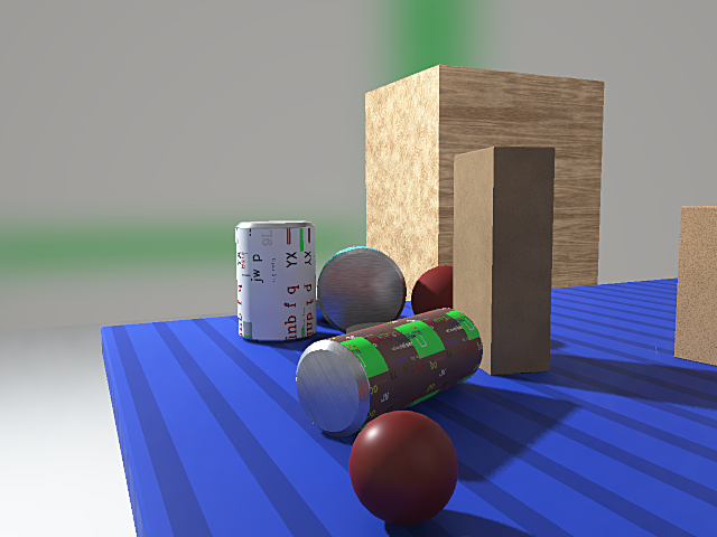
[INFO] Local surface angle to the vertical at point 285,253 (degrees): 0 degrees
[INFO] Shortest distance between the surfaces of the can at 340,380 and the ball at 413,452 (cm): 5.1 cm
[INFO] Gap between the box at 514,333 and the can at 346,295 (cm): 6.8 cm
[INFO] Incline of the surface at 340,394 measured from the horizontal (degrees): 90 degrees
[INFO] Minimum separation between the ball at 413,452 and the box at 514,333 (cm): 19.5 cm
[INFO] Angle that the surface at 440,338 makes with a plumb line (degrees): 38 degrees
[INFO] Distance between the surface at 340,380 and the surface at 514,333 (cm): 17.7 cm
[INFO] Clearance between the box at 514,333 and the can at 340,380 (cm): 2.8 cm
